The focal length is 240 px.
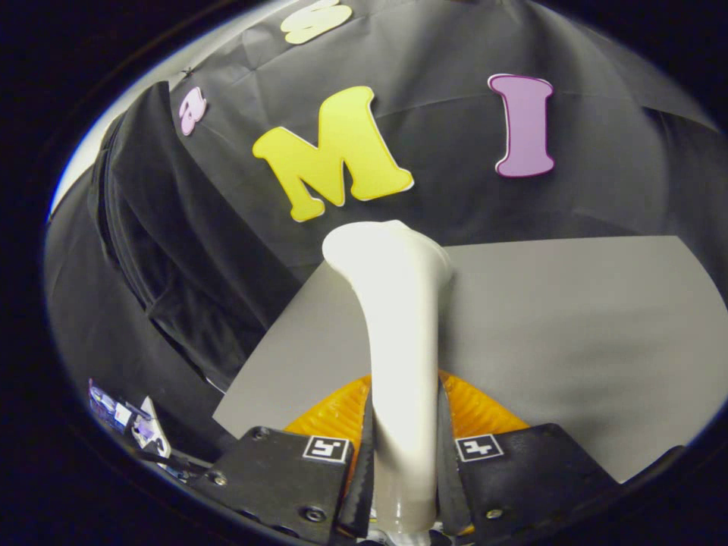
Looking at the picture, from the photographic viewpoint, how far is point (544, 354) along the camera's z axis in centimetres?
12.0

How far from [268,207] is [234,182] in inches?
7.02

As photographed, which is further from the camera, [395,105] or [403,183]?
[403,183]

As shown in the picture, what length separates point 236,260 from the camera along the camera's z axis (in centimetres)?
28.3

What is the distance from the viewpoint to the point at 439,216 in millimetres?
599

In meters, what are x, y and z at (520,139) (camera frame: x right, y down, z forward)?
(0.322, -0.346, 0.371)

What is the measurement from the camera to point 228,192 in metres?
0.740

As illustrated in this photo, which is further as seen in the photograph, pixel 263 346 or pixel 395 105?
pixel 395 105

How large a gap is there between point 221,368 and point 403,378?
1.249 feet

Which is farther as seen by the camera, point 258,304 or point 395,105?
point 395,105

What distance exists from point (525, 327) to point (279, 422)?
0.218 metres

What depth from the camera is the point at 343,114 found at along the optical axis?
0.455m

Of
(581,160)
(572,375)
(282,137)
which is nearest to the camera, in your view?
(572,375)

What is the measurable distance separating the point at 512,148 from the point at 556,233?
0.306 m

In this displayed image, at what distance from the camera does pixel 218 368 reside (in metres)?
0.340

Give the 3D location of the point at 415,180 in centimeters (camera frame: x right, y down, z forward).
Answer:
(11.8, -25.8, 54.5)

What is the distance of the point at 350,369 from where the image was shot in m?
0.189

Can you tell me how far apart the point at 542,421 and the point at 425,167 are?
57.4 centimetres

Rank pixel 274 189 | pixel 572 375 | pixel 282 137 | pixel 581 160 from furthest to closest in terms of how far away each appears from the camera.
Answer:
pixel 274 189, pixel 282 137, pixel 581 160, pixel 572 375

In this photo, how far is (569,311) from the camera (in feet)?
0.439

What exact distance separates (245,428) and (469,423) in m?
0.206

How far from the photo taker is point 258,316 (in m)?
0.309

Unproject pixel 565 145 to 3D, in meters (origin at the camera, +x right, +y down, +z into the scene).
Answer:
(0.429, -0.341, 0.327)
